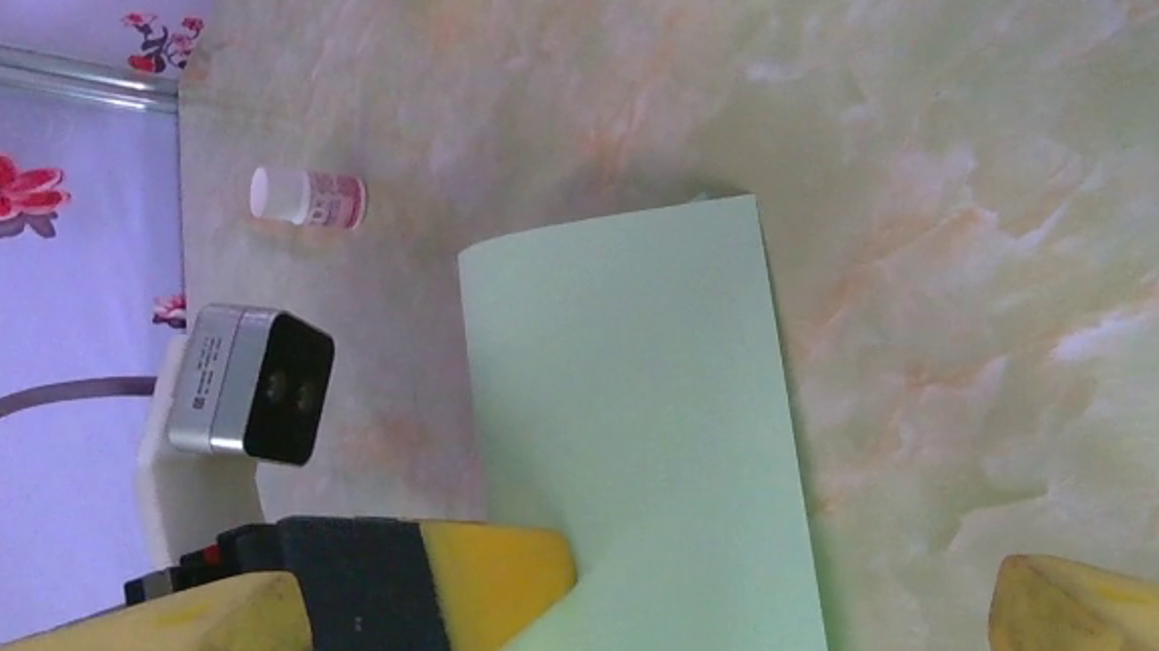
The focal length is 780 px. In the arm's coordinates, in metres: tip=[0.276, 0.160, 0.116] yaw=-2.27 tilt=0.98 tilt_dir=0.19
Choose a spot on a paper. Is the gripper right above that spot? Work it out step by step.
Paper: at (634, 425)
Going straight down, the gripper lands at: (1028, 504)
Offset right in the image ≈ -0.093 m
Offset up in the image ≈ 0.016 m
Image right, in the arm's axes = (cos(yaw), sin(yaw)) = (cos(-2.27), sin(-2.27)) = (-0.644, -0.765)
Image up, in the arm's axes = (-sin(yaw), cos(yaw)) = (0.765, -0.644)
Move = offset right * image right + offset up * image up = -0.093 * (-0.644, -0.765) + 0.016 * (0.765, -0.644) = (0.072, 0.061) m
New position = tip + move = (0.276, 0.160) + (0.072, 0.061) = (0.348, 0.221) m
Distance to move = sqrt(0.072^2 + 0.061^2) = 0.094 m
Lined up (within 0.02 m)? 0.094 >= 0.02, so no
